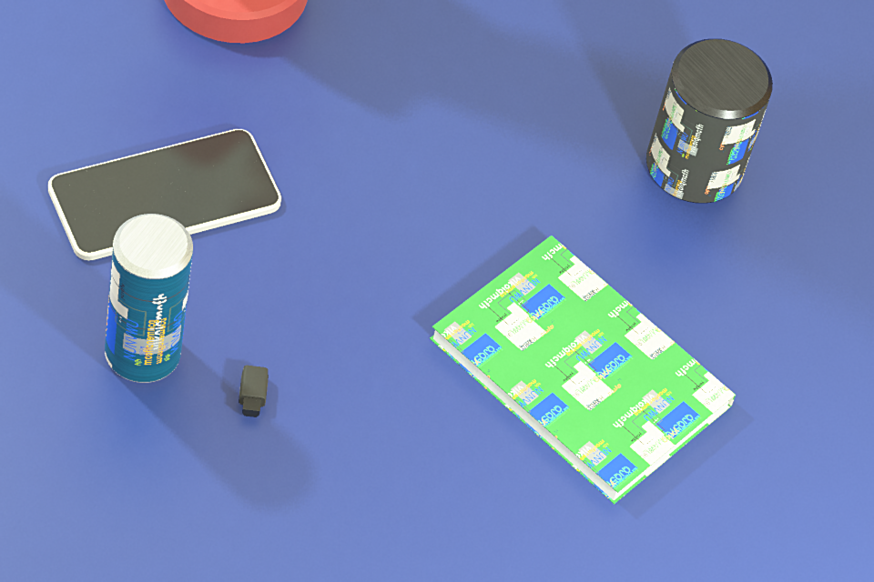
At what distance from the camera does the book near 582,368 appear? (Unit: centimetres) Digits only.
227
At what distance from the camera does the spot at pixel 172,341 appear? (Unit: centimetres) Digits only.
220
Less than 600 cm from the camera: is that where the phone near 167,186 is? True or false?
True
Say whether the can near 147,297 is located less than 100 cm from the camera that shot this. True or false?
False
